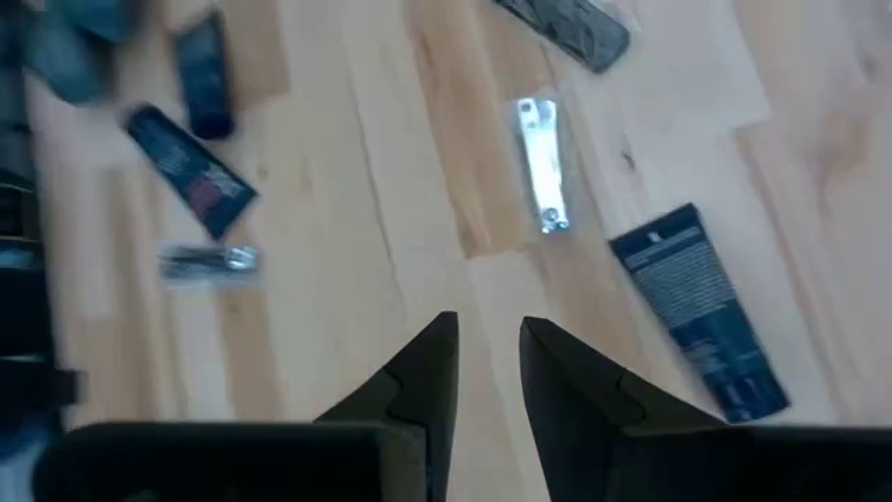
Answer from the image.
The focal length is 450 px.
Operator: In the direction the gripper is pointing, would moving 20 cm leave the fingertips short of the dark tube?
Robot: no
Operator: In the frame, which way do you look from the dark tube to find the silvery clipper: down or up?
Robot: up
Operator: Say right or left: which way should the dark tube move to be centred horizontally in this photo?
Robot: left
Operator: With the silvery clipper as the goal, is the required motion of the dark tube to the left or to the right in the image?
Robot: left
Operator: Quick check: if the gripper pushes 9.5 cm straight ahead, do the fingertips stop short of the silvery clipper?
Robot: yes
